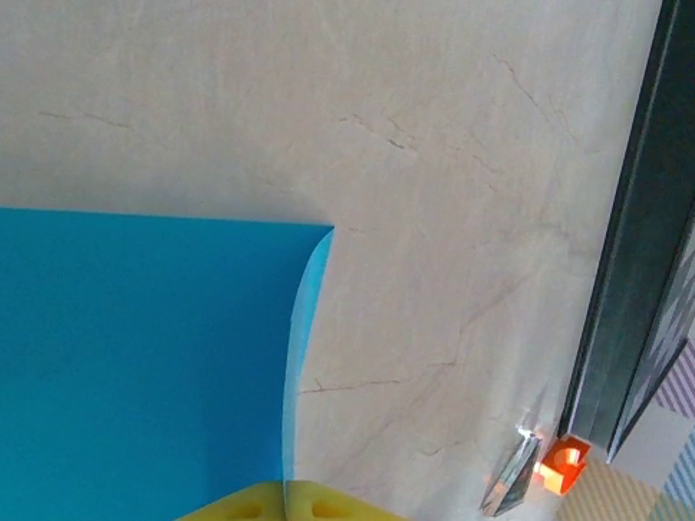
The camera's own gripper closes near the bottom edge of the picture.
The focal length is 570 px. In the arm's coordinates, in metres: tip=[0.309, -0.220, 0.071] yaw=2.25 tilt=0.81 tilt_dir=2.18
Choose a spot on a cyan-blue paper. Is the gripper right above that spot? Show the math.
Cyan-blue paper: at (134, 346)
Spot straight below the gripper: (120, 388)
Gap right in the picture ≈ 0.006 m
Gap up in the picture ≈ 0.008 m
Picture right, in the arm's axes = (cos(yaw), sin(yaw)) = (cos(2.25), sin(2.25)) = (-0.628, 0.778)
Picture up, in the arm's axes = (-sin(yaw), cos(yaw)) = (-0.778, -0.628)
Move = gap right · picture right + gap up · picture up = 0.006 · (-0.628, 0.778) + 0.008 · (-0.778, -0.628) = (-0.010, 0.000) m
Target = tip + move = (0.309, -0.220) + (-0.010, 0.000) = (0.299, -0.220) m
Distance to move = √((-0.010)² + 0.000²) = 0.010 m
Lined up (within 0.02 m)? 0.010 < 0.02, so yes
